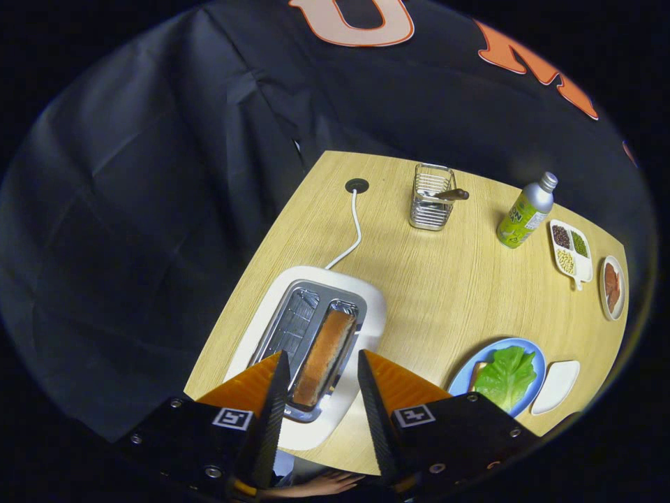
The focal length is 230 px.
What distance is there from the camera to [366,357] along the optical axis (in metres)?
0.129

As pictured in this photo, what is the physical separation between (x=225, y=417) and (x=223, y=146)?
0.821m

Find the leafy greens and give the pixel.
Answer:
(506,377)

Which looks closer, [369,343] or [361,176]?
[369,343]

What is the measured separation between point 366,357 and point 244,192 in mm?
823

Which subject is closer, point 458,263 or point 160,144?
point 458,263

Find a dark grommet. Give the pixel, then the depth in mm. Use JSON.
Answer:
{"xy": [356, 184], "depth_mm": 523}

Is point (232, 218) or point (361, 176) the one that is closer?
point (361, 176)

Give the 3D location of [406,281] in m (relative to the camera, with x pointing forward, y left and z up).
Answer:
(0.381, -0.125, -0.059)

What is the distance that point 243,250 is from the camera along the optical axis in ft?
2.975

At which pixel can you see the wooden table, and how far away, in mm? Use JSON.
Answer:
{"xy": [442, 286], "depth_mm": 363}

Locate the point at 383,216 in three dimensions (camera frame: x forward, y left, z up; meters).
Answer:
(0.463, -0.101, 0.084)

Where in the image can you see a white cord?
[359,234]

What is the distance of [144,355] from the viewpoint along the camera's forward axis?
0.477 metres

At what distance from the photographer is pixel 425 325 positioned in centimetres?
33.4

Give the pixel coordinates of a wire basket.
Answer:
(431,199)

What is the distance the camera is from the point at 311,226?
1.582ft

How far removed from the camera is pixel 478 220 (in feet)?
1.365

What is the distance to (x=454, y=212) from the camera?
434 mm

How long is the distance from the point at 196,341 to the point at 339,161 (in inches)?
34.96

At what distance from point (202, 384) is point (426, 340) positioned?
41.8 centimetres

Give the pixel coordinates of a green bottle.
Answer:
(525, 213)

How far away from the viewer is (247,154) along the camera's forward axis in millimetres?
703
